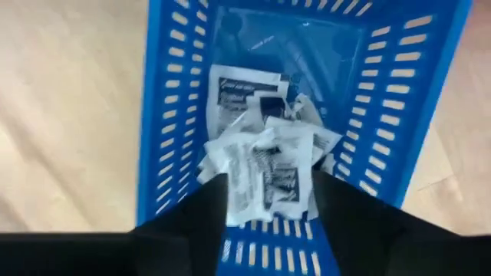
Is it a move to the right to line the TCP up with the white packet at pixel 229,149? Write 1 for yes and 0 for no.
0

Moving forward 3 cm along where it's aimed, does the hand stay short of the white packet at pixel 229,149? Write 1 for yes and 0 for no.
0

